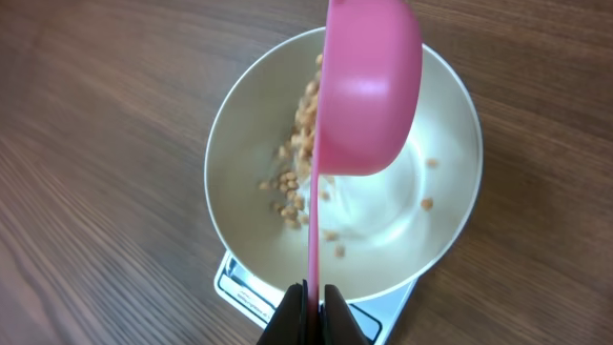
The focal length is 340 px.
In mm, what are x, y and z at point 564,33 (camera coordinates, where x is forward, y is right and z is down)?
(260, 201, -109)

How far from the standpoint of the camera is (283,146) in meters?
0.276

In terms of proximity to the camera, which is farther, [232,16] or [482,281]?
[232,16]

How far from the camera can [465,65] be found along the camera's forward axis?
0.928 ft

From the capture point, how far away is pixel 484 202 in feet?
0.843

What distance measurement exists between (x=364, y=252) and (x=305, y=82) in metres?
0.131

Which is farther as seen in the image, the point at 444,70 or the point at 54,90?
the point at 54,90

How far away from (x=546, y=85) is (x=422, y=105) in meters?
0.114

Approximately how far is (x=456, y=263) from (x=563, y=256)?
0.070 metres

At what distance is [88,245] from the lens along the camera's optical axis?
0.396 metres

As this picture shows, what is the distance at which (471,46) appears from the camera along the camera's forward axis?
284 mm

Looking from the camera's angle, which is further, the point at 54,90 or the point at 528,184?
the point at 54,90

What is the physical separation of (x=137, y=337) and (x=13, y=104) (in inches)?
15.98

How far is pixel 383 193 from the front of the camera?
0.247m

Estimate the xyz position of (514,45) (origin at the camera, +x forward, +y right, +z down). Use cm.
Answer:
(27.1, 16.9, -10.3)

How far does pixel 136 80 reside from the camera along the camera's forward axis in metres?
0.423

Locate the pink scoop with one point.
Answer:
(365, 82)

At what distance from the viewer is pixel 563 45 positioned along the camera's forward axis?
25.9 cm

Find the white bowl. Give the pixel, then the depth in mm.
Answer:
(244,145), 256 mm
